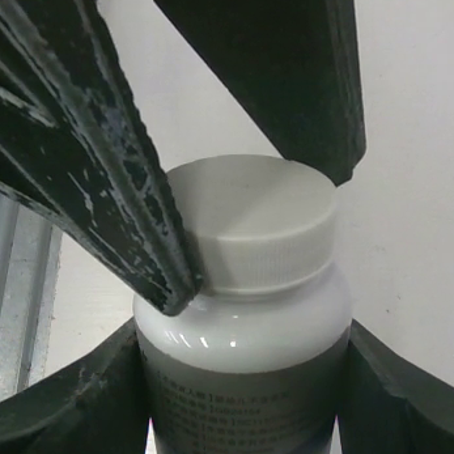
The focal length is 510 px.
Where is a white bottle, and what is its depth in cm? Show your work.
Location: (244, 366)
Opposite edges: (142, 355), (348, 327)
Apparent span = √((348 − 142)² + (355 − 327)²) = 208 px
True span ≈ 4.5 cm
Distance = focal length × true span / apparent span = 510 × 4.5 / 208 = 11.0 cm
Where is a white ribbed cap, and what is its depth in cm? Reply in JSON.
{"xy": [258, 213], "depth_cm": 9.8}
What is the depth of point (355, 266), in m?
0.340
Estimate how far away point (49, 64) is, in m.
0.063
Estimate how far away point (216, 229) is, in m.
0.094
